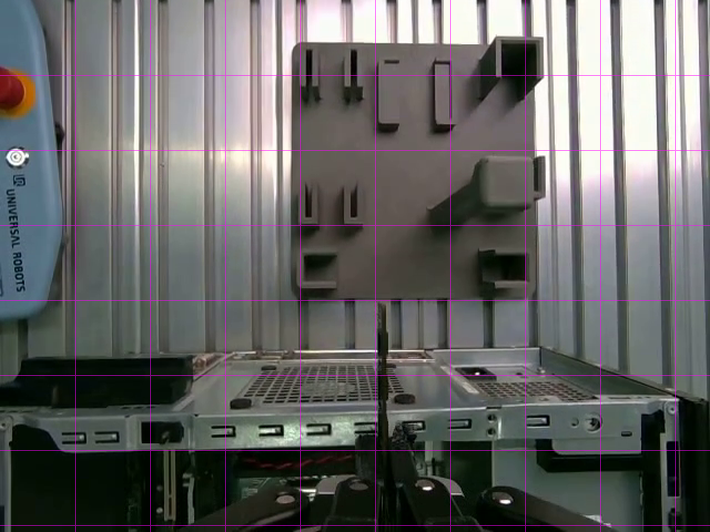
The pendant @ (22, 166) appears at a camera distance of 33 cm.
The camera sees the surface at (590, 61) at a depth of 38 cm.
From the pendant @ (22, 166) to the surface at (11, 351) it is 15 cm.
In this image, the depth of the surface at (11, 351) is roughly 36 cm.
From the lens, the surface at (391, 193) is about 37 cm away.
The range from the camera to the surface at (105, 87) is 37 cm.
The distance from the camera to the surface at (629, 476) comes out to 22 cm.
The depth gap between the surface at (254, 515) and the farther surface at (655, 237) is 29 cm.
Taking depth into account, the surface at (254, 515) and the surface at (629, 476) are 21 cm apart.
